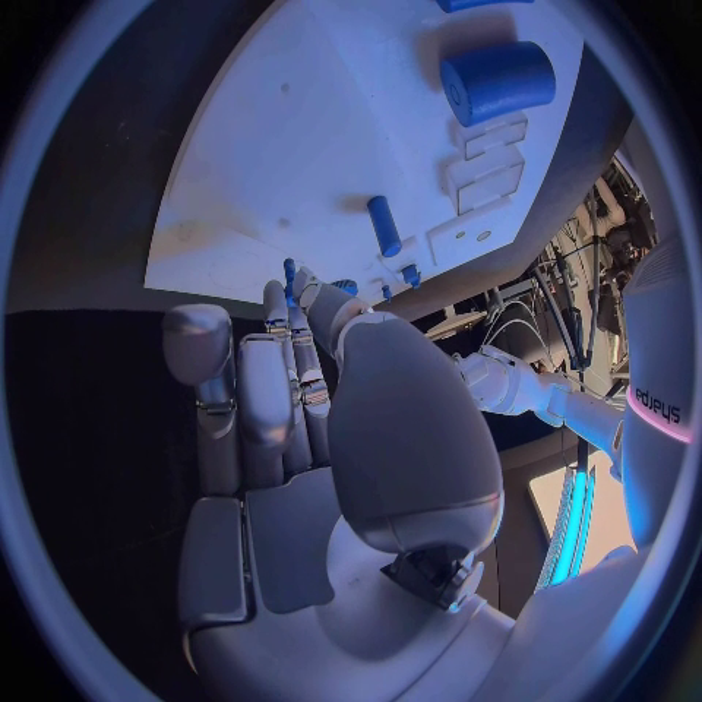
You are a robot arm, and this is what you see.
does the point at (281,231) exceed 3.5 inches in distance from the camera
yes
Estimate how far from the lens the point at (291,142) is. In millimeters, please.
85
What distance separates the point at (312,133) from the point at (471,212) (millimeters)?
192
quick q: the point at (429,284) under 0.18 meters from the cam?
no
